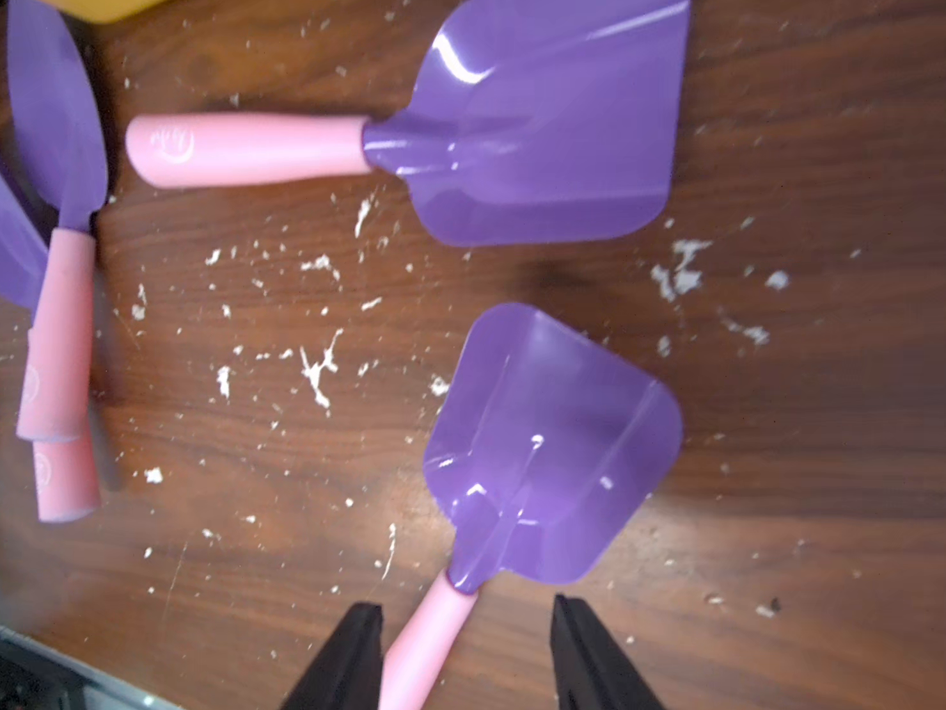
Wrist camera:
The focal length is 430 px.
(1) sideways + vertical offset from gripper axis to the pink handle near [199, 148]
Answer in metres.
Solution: The in-plane displacement from the gripper axis to the pink handle near [199, 148] amounts to 0.102 m to the left and 0.089 m up.
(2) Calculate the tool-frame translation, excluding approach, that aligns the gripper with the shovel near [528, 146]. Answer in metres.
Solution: The alignment correction needed for the shovel near [528, 146] in the end effector's frame is 0.025 m to the right and 0.089 m up.
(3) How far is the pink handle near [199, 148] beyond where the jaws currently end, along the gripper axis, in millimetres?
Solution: In the pointing direction, the distance still to close between the jaws and the pink handle near [199, 148] is 132 mm.
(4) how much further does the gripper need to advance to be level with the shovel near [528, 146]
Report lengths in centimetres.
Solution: The forward offset of the shovel near [528, 146] from the gripper's fingertips along the tool axis is 9.6 cm.
